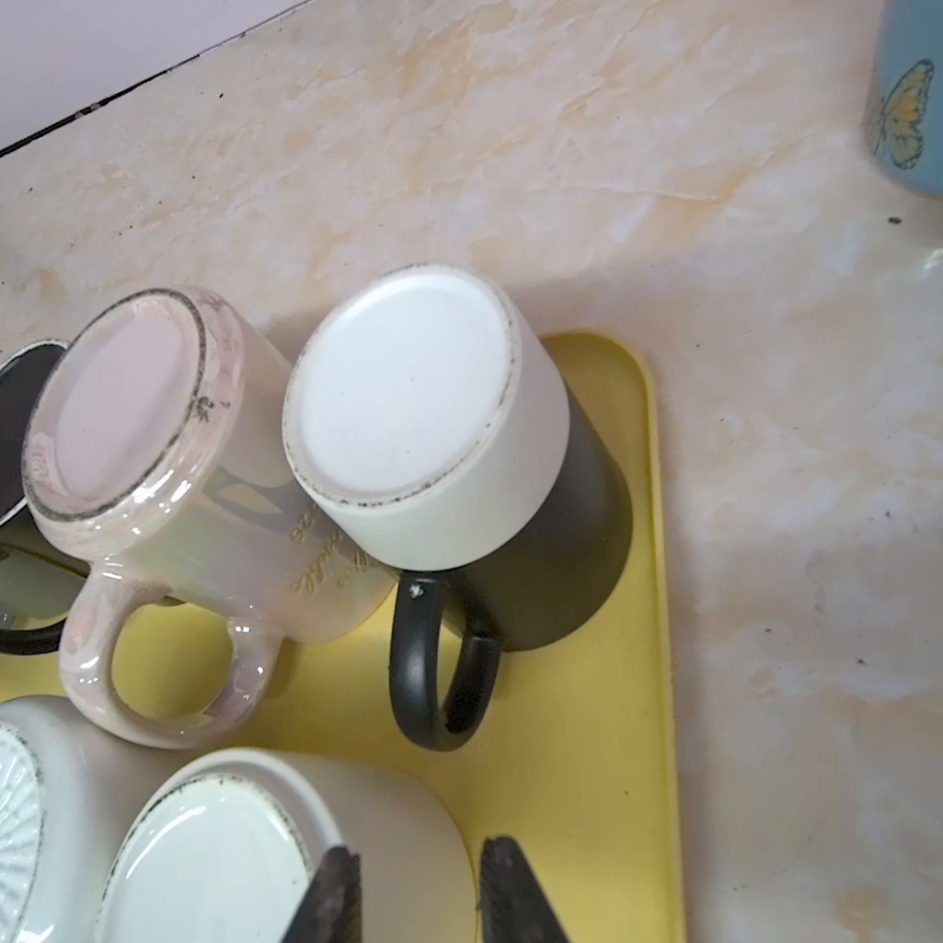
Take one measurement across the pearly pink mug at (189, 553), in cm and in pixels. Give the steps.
Real size ≈ 13.7 cm
Edge pixels: (82, 330), (259, 698)
Size in the image = √((259 - 82)² + (698 - 330)²) = 408 px
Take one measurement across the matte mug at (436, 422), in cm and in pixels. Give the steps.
Real size ≈ 12.1 cm
Edge pixels: (377, 280), (530, 648)
Size in the image = √((530 - 377)² + (648 - 280)²) = 399 px
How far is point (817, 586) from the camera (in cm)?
19.2
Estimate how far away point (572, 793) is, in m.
0.20
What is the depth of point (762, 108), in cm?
26.1
